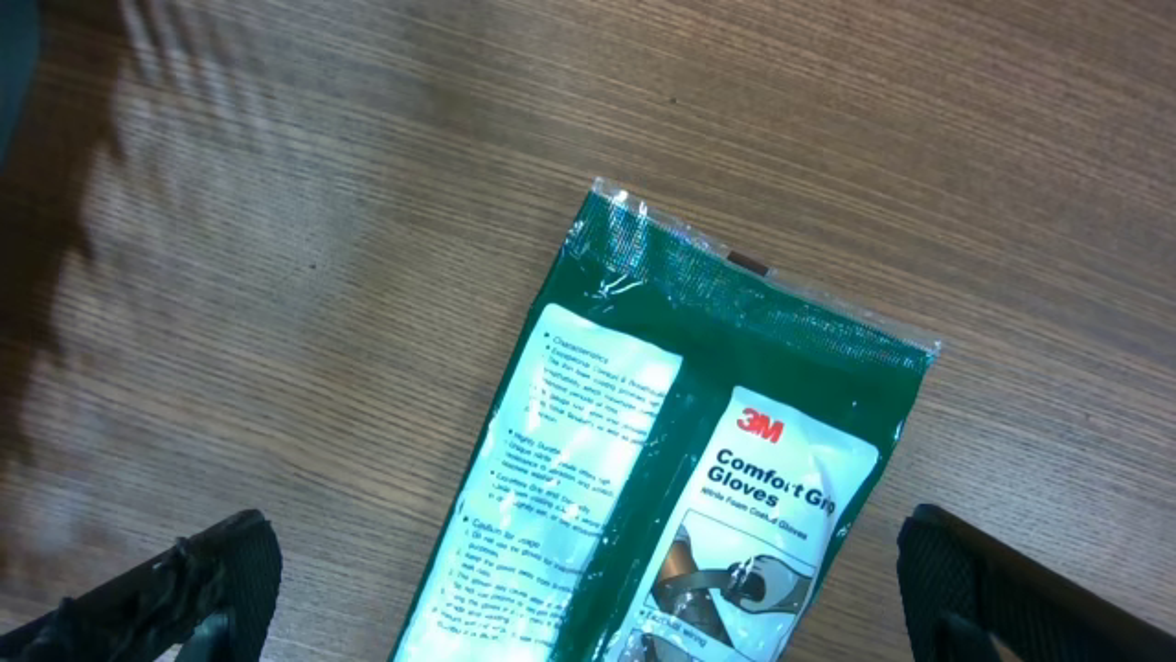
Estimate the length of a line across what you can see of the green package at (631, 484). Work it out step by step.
Physical size ≈ 13.6 cm
Edge pixels: (488, 415), (824, 577)
Apparent size = √((824 - 488)² + (577 - 415)²) = 373 px
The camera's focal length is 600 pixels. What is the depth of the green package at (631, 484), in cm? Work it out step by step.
Depth = focal length · physical size / apparent size = 600 · 13.6 / 373 = 21.9 cm
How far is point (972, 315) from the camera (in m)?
0.227
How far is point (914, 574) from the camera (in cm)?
8.9
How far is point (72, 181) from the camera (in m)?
0.205
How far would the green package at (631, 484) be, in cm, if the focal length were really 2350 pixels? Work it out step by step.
Depth = focal length · physical size / apparent size = 2350 · 13.6 / 373 = 85.7 cm
